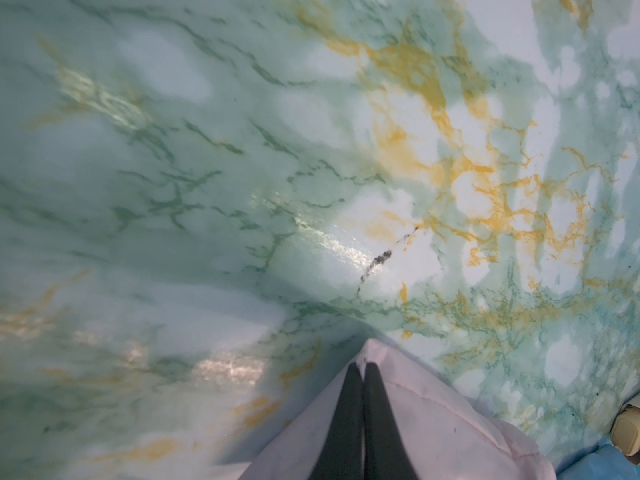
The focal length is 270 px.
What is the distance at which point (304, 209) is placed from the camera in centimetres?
9.1

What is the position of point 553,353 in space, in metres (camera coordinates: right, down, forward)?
(0.190, 0.087, 0.198)

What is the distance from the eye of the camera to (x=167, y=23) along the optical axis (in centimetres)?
6.5

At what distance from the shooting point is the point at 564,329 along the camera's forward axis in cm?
19.2

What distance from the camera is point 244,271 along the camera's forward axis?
0.09m

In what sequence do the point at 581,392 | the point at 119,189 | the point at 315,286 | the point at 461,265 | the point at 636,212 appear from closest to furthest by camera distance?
the point at 119,189
the point at 315,286
the point at 461,265
the point at 636,212
the point at 581,392

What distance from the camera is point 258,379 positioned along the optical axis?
10.5cm

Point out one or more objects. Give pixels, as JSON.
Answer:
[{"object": "pink sleeve", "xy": [438, 424]}]

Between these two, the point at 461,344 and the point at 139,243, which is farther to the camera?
the point at 461,344

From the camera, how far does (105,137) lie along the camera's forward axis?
69 millimetres

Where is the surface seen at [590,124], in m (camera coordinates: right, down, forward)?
(0.155, -0.062, 0.130)

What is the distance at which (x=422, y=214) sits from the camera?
108 millimetres

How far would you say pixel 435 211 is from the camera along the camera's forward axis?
0.11m

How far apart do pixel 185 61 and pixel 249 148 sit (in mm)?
23

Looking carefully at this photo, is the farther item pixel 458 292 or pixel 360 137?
pixel 458 292

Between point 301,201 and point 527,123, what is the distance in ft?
0.38

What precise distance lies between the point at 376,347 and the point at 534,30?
14.6 cm

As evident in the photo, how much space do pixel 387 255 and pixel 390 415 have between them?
5.3 cm
